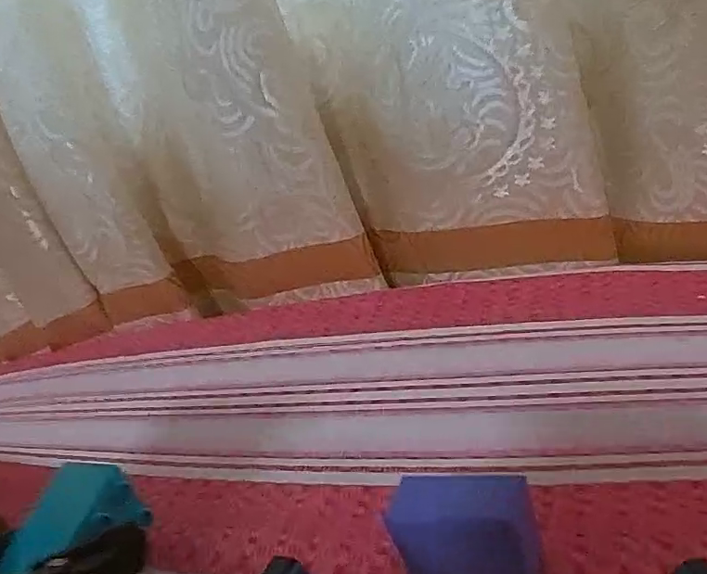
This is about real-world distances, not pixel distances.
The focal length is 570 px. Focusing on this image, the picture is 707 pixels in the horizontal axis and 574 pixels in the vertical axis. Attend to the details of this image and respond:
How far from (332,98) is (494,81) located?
3.92 inches

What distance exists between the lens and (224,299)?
0.435 metres

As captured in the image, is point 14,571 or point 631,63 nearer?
point 14,571

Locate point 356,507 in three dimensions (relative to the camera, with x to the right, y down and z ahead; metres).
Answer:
(-0.001, 0.084, 0.208)

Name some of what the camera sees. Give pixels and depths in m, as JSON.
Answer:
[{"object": "purple block", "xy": [468, 534], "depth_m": 0.140}]

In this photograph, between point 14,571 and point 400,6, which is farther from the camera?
point 400,6

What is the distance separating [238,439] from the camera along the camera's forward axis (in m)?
0.274

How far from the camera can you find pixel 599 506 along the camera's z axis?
0.170m

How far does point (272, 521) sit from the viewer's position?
0.214 m

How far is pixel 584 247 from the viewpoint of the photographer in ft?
1.094

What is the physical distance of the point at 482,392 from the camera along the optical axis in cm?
25.0

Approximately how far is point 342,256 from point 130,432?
175 mm

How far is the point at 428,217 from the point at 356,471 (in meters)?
0.187

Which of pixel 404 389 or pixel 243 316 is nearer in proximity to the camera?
pixel 404 389

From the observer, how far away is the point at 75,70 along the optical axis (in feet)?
1.217

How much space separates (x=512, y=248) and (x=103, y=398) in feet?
0.962

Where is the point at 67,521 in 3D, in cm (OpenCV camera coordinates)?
(-11.2, 7.8, 18.1)

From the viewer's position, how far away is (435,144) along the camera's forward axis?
33.5 cm
